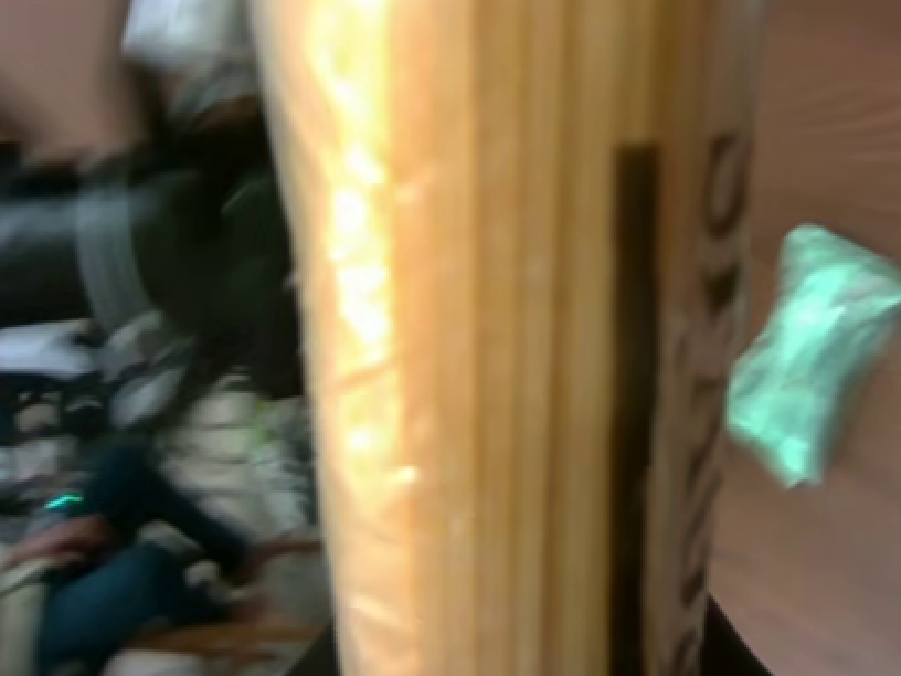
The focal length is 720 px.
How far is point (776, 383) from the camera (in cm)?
40.7
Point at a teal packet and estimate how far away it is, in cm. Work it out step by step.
Location: (844, 290)
Edges: (748, 445), (869, 252)
Apparent span = √((869 - 748)² + (445 - 252)²) = 228 px
Physical span ≈ 13.0 cm
Depth = focal length · physical span / apparent span = 720 · 13.0 / 228 = 41.1 cm
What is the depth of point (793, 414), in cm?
39.6
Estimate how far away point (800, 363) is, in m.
0.400
